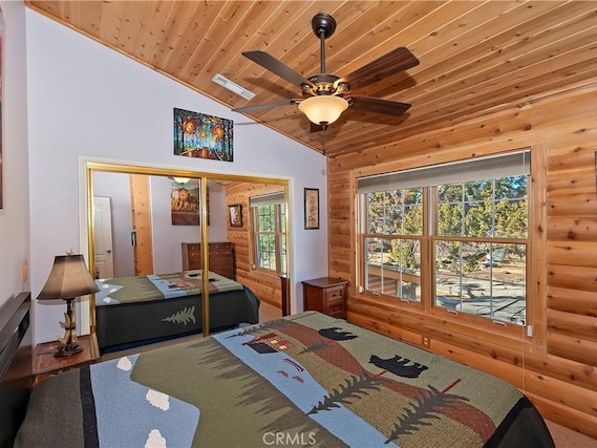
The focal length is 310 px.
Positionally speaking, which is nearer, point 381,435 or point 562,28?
point 381,435

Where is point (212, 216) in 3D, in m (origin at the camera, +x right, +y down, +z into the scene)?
(-0.96, -0.08, 3.46)

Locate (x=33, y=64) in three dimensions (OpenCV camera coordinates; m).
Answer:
(-2.12, -1.28, 2.53)

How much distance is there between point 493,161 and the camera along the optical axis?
104 inches

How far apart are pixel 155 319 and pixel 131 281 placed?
436 mm

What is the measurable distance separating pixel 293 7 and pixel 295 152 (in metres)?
2.08

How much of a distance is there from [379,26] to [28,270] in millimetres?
3102

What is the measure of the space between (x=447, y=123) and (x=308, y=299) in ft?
8.51

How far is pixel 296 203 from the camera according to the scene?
160 inches

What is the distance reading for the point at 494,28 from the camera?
183cm

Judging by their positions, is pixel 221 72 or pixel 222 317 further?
pixel 222 317

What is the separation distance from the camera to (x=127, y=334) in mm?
2953

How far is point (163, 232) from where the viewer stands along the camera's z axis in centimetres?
320

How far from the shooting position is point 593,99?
2.08 metres

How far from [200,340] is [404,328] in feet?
7.61

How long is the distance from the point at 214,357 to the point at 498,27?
8.51 feet

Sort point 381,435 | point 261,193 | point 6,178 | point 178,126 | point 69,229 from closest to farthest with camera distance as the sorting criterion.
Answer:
1. point 381,435
2. point 6,178
3. point 69,229
4. point 178,126
5. point 261,193

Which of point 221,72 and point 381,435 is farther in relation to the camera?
point 221,72

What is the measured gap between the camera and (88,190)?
277cm

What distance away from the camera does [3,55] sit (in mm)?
1582

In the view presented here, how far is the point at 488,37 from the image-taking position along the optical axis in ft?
6.22

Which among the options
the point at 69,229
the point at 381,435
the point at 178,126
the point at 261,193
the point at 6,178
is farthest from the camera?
the point at 261,193

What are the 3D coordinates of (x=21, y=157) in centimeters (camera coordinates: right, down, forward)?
(-187, -45, 214)
